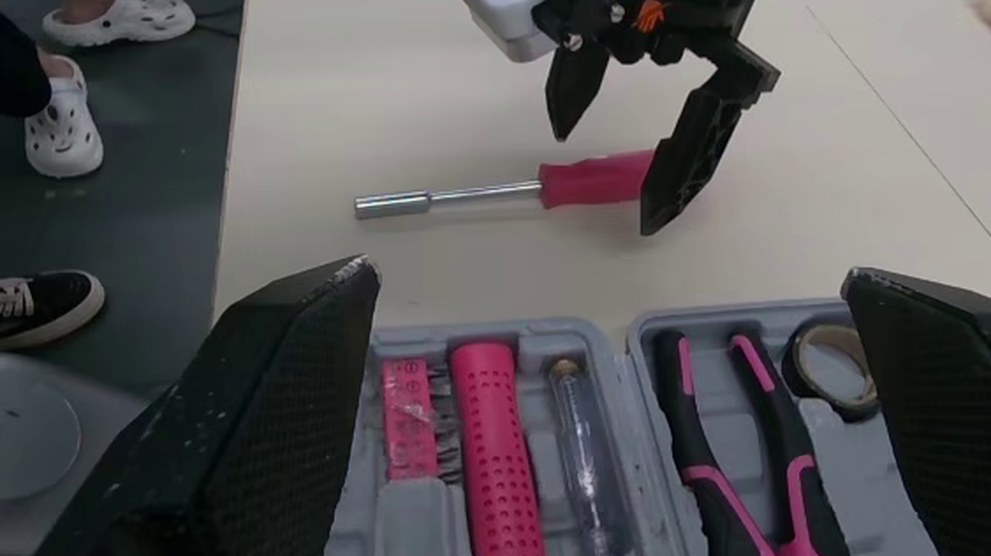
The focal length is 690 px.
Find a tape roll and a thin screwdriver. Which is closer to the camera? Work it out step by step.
Tape roll: at (838, 336), depth ~ 29.2 cm
Thin screwdriver: at (611, 178), depth ~ 33.5 cm
Comparison: 29.2 < 33.5
Closer: tape roll
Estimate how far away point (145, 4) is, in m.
1.417
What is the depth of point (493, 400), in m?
0.244
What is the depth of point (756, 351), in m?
0.274
